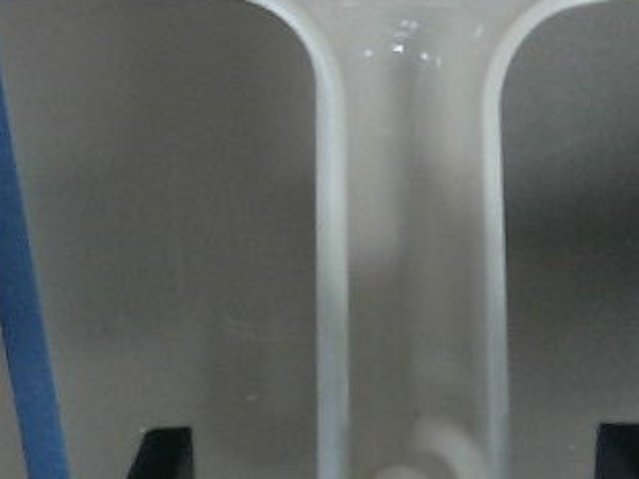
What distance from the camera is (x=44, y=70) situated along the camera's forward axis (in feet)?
0.710

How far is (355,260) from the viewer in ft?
0.474

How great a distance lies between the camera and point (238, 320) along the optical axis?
0.230 metres

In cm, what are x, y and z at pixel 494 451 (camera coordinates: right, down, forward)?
(2.6, 3.2, 14.3)

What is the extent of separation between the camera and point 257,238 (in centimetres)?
22.7

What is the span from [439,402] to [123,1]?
0.400ft

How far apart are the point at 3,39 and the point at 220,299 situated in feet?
0.253

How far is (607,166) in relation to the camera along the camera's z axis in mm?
229

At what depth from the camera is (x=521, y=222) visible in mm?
230

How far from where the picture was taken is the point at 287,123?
0.223 metres

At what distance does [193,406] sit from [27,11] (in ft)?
0.328

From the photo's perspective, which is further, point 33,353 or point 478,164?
point 33,353

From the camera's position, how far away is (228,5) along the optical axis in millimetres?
217

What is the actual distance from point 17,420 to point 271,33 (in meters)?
0.110

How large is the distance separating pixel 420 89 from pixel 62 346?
123mm

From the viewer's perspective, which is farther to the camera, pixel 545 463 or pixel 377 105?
pixel 545 463

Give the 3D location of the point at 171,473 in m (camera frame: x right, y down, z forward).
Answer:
(-0.021, 0.033, 0.137)

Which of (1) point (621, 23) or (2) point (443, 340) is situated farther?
(1) point (621, 23)

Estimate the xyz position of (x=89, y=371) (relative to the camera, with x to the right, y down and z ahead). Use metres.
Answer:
(-0.055, 0.032, 0.230)

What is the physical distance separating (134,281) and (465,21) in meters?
0.113

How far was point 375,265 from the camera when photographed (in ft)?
0.476
